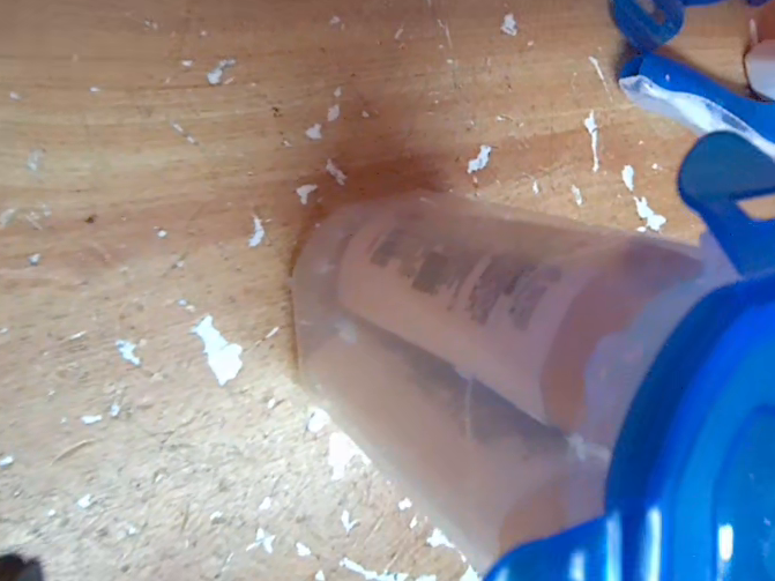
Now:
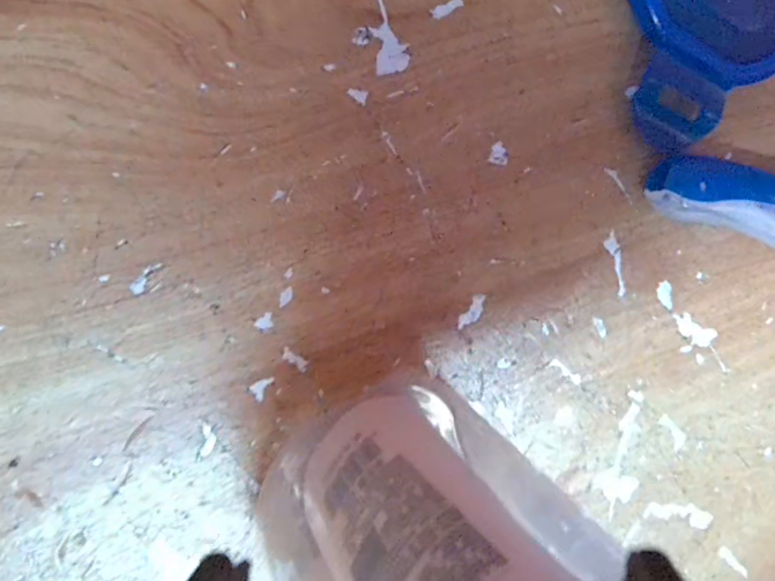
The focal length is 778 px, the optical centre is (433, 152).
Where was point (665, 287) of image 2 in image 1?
[629, 170]
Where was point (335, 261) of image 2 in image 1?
[376, 90]
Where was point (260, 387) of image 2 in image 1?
[305, 191]
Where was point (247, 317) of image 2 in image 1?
[301, 124]
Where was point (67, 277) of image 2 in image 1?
[155, 56]
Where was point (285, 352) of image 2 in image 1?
[328, 164]
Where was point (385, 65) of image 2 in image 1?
out of view
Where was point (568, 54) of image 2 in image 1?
out of view
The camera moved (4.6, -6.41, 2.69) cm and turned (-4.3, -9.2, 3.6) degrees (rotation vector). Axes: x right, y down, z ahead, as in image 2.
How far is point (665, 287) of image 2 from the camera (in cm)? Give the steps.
Same point in image 1: (629, 170)
Lens distortion: small, but non-square pixels can throw off triangulation
Depth by eye ≈ 26.2 cm
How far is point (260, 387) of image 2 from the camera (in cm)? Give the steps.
Same point in image 1: (305, 191)
Lens distortion: small, but non-square pixels can throw off triangulation
Depth by eye ≈ 20.8 cm
